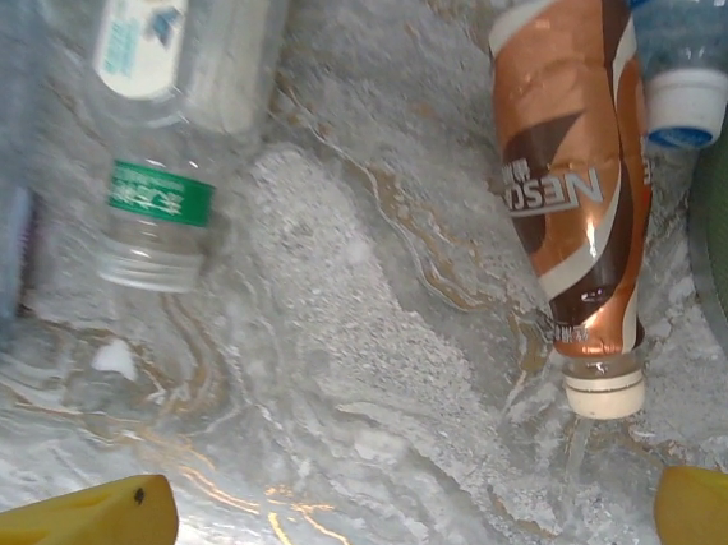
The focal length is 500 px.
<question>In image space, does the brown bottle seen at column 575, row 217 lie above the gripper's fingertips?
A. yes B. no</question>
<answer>A</answer>
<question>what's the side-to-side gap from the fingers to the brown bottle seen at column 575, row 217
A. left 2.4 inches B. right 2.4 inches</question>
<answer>B</answer>
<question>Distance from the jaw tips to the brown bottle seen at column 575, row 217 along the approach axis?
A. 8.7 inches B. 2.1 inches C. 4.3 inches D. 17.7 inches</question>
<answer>C</answer>
